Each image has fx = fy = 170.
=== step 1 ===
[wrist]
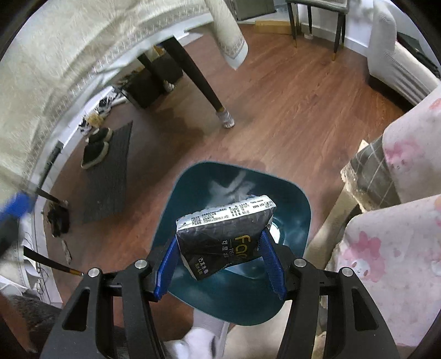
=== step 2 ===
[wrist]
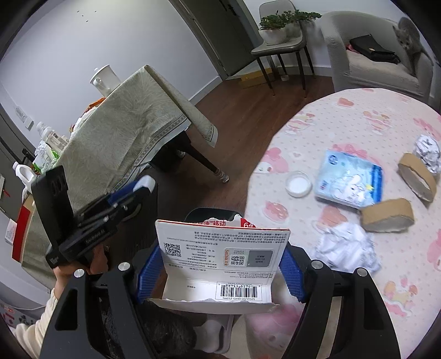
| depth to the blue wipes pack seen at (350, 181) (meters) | 0.134 |
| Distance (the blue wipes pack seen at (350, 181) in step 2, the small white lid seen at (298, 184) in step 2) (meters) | 0.061 |
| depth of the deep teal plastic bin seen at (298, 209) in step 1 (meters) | 0.254 |
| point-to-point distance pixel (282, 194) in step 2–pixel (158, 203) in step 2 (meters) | 1.110 |
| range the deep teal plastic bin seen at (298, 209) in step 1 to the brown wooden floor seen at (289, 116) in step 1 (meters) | 0.499 |
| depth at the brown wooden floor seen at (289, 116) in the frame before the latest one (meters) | 0.603 |
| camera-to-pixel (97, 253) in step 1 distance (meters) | 0.622 |
